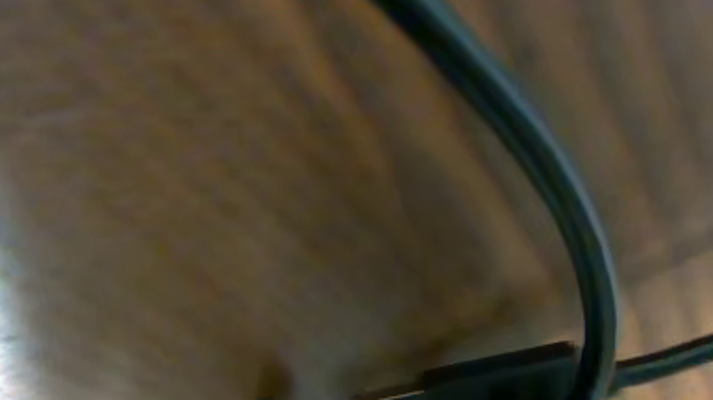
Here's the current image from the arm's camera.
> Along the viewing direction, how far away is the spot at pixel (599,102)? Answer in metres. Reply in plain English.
The estimated depth of the spot at pixel (599,102) from the camera is 0.086 metres.
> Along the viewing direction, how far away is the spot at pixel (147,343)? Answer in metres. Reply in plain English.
The estimated depth of the spot at pixel (147,343) from the camera is 0.083 metres.
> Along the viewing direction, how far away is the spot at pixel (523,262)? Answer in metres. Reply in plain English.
The estimated depth of the spot at pixel (523,262) from the camera is 0.097 metres.
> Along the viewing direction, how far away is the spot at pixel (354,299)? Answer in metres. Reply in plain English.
The estimated depth of the spot at pixel (354,299) from the camera is 0.089 metres.
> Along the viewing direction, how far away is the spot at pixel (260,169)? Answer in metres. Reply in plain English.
The estimated depth of the spot at pixel (260,169) from the camera is 0.074 metres.
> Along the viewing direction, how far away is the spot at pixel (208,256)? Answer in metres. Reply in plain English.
The estimated depth of the spot at pixel (208,256) from the camera is 0.078 metres.
